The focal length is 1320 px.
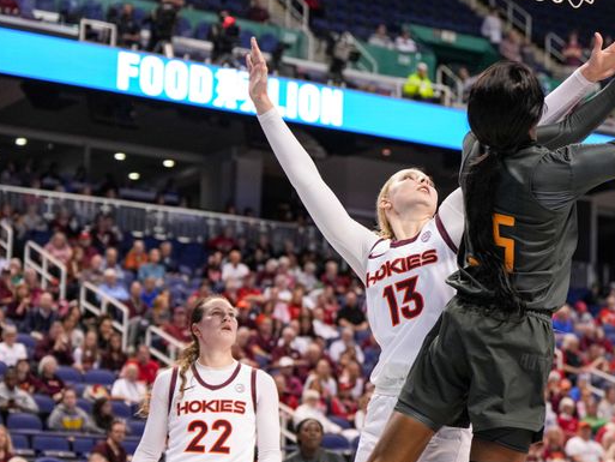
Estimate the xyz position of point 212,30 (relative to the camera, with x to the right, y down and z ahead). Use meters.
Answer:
(-1.50, -3.18, 21.17)

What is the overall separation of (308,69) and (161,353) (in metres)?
6.80

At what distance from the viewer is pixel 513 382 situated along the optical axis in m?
4.14

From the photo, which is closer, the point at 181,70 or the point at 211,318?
the point at 211,318

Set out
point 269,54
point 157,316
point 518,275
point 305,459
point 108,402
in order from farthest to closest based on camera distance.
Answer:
point 269,54
point 157,316
point 108,402
point 305,459
point 518,275

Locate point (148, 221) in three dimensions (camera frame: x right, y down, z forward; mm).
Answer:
(-2592, -154, 21671)

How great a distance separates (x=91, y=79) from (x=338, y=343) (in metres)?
5.64

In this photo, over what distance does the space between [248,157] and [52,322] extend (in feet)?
32.4

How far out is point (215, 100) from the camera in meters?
20.2

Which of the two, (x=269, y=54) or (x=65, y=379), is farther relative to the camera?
(x=269, y=54)

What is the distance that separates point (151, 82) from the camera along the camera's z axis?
65.3 feet

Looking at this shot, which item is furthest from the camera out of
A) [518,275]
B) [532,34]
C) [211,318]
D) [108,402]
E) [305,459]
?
[532,34]

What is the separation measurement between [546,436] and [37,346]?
609cm

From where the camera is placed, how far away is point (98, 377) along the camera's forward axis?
15.2 meters

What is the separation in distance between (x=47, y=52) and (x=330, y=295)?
5420 mm

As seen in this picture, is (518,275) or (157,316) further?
(157,316)

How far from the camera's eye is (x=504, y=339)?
4.15m

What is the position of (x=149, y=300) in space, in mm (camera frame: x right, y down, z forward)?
(-2138, 942, 17975)

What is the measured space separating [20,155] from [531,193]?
74.1 feet

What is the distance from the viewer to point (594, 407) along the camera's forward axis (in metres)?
17.6

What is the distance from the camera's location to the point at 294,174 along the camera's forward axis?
5.35 metres

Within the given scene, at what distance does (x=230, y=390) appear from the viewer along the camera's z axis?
6.54 metres

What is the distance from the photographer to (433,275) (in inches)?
196
